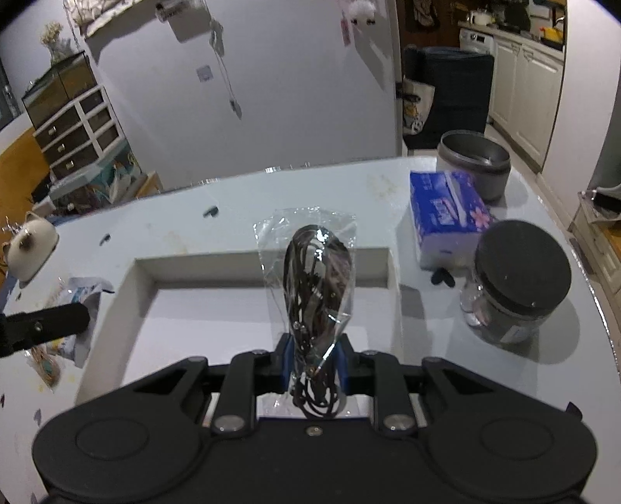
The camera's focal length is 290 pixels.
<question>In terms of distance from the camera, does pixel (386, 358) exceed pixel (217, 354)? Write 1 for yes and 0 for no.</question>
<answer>0</answer>
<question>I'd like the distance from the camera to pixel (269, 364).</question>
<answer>About 9.6 centimeters.</answer>
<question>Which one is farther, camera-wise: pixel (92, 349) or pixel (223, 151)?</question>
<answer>Pixel (223, 151).</answer>
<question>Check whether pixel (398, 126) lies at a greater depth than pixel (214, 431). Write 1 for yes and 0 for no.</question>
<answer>1</answer>
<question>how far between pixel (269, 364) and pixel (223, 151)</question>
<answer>About 117.5 centimeters.</answer>
